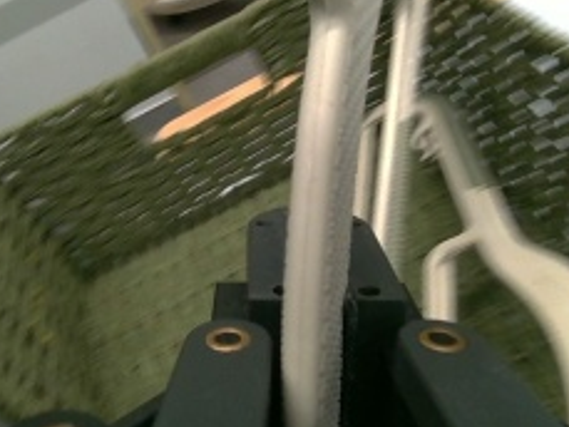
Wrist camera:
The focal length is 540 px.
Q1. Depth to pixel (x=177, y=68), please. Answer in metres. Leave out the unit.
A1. 0.291

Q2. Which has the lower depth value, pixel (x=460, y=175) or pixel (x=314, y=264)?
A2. pixel (x=314, y=264)

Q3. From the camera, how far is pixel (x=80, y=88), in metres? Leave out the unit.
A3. 1.342

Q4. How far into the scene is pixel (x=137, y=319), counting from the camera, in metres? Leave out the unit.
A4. 0.321

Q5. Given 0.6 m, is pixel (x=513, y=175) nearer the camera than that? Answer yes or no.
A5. yes

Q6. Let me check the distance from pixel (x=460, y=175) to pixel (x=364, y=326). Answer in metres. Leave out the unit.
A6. 0.200

